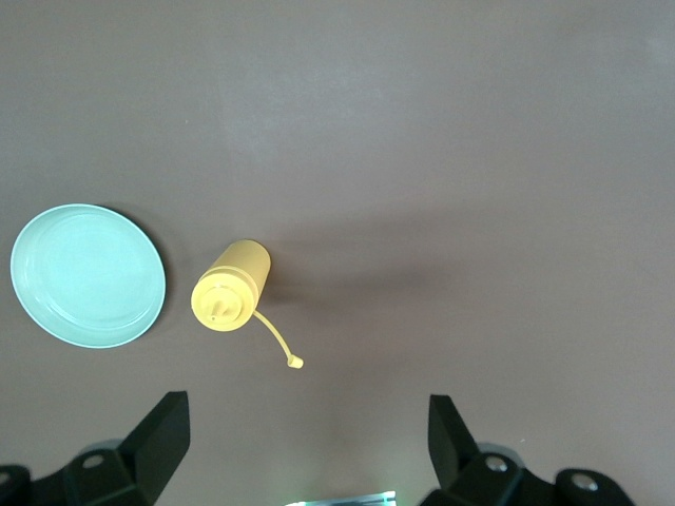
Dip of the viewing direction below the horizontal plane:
76°
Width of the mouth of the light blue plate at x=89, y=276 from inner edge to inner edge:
7.2 inches
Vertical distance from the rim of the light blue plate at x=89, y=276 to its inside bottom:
0.7 inches
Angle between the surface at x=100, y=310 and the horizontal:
2°
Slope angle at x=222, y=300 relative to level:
11°
